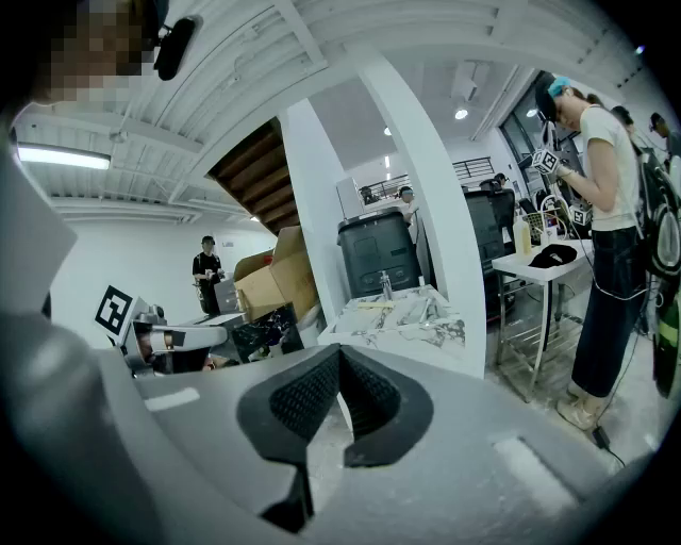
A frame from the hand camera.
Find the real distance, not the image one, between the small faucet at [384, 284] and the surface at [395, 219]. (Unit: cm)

56.1 cm

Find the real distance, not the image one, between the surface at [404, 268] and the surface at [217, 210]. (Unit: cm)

336.3 cm

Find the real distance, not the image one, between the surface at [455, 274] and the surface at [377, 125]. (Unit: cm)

458.1 cm

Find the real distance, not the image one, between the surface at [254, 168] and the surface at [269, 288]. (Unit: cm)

183.8 cm

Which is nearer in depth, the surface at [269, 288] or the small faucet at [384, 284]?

the small faucet at [384, 284]

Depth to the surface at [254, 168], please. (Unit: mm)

1851 mm

